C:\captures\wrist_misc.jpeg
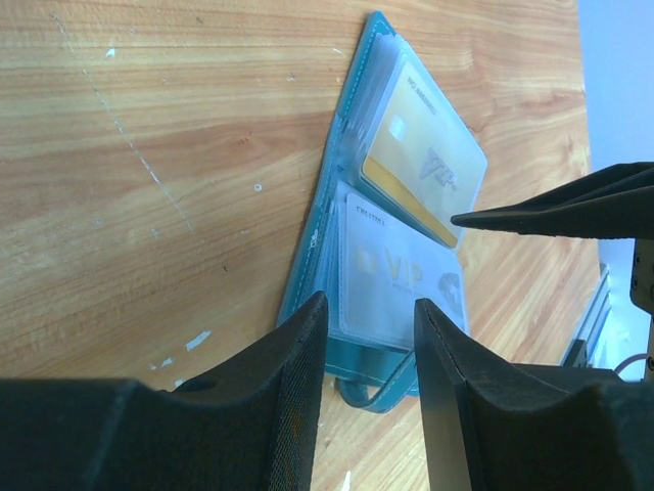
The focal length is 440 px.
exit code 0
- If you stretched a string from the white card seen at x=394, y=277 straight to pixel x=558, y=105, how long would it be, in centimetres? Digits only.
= 37.1
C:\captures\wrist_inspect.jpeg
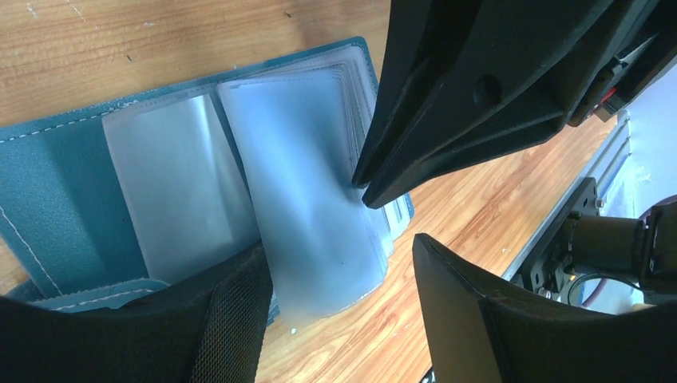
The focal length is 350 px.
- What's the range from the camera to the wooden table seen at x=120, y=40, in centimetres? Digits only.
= 11.5
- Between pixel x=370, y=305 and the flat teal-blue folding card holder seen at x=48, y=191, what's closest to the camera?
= flat teal-blue folding card holder seen at x=48, y=191
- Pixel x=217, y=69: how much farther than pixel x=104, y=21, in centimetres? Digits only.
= 2.4
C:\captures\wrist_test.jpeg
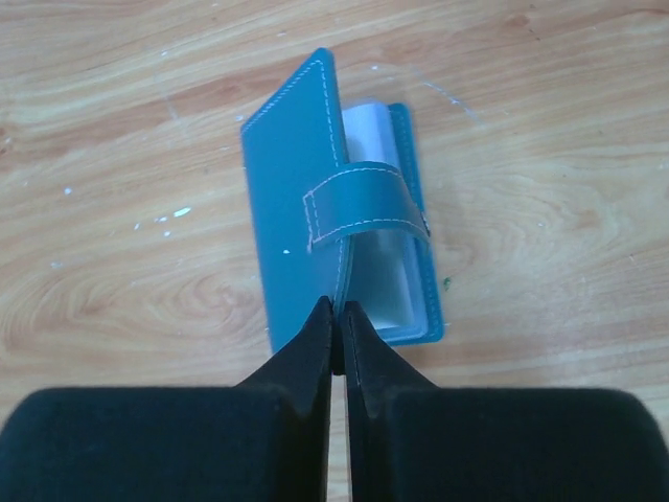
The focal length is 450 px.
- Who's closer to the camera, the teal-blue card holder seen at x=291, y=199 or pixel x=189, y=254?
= teal-blue card holder seen at x=291, y=199
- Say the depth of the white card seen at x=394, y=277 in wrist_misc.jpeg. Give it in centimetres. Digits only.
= 18.5
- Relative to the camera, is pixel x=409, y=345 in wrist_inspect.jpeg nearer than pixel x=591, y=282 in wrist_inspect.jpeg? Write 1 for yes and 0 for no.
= 1
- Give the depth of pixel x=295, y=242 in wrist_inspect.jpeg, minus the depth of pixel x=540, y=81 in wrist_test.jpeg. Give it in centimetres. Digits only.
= -5.3
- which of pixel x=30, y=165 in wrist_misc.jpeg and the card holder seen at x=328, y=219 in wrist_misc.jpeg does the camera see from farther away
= card holder seen at x=328, y=219 in wrist_misc.jpeg
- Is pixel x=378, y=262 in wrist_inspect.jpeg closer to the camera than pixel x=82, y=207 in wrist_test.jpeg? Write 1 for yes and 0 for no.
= 1
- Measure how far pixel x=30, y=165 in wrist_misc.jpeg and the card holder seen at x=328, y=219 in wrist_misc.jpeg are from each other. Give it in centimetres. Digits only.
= 9.2
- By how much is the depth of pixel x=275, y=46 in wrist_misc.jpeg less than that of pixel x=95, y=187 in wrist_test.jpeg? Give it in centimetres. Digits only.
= 7.6
